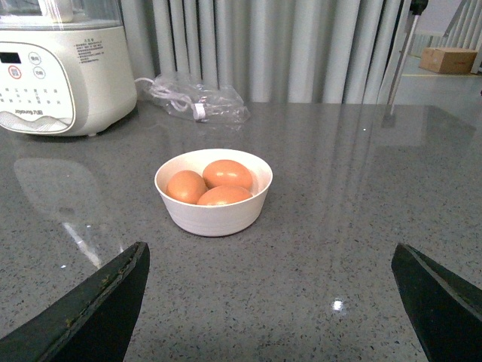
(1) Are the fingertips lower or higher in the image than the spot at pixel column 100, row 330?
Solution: Higher
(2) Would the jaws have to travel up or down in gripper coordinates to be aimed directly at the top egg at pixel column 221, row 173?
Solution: Down
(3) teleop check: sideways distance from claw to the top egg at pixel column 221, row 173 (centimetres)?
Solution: Left by 3.0 centimeters
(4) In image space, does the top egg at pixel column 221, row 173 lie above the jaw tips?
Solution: Yes
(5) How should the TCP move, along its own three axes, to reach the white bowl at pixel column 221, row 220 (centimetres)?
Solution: Left by 2.6 centimeters, down by 9.3 centimeters, forward by 14.2 centimeters
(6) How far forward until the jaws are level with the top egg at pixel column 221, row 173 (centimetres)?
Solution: 21.1 centimeters
